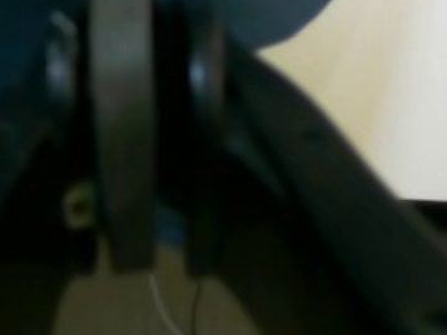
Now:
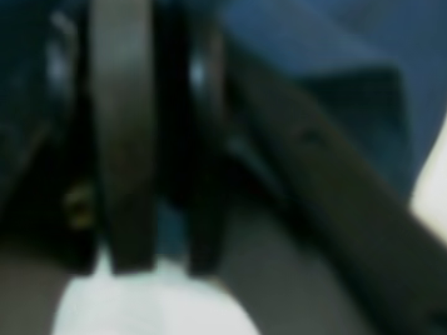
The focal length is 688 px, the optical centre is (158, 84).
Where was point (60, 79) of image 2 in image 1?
on the gripper
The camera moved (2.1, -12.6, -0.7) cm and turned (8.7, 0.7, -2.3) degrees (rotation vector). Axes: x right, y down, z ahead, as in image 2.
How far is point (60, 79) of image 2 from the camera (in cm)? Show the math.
Match in image 1: it moves with the camera, so can't triangulate
Depth ≈ 9.3 cm
